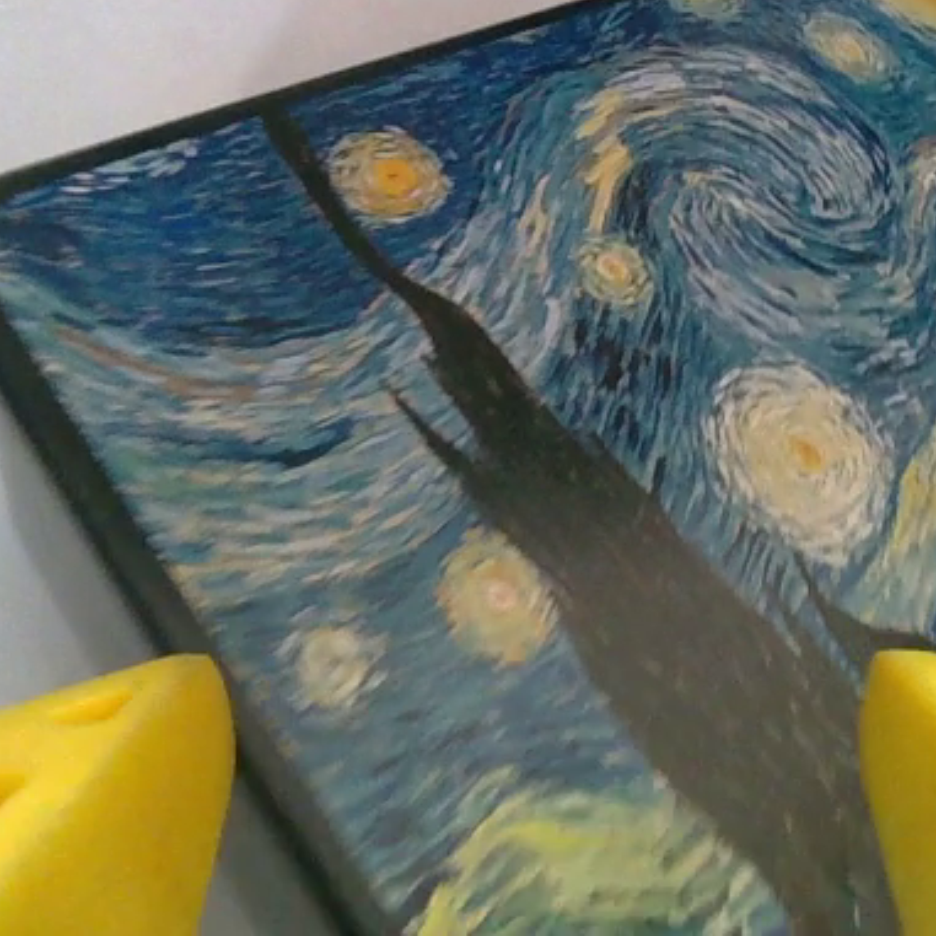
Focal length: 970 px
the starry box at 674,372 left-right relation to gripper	right
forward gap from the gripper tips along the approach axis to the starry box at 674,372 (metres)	0.057
